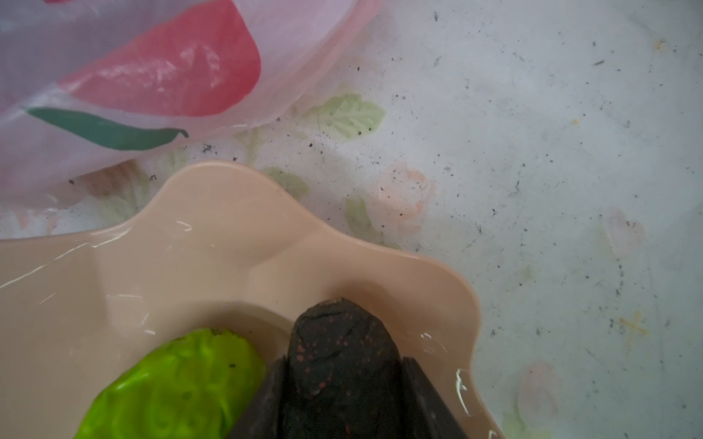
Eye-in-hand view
- how far is the scalloped plate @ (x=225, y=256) in front of gripper along the direction its pointing
(A) 19 millimetres (B) 10 millimetres (C) 37 millimetres
- C
- In this wrist-cam shot, is the plastic bag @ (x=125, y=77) right of the fingers?
(A) No (B) Yes
- A
- Tell me if the scalloped plate is further right than the fingers.
(A) No (B) Yes
- A
- Give the along-axis distance from the fingertip plane to the plastic bag.
(A) 26 millimetres (B) 14 millimetres
- A
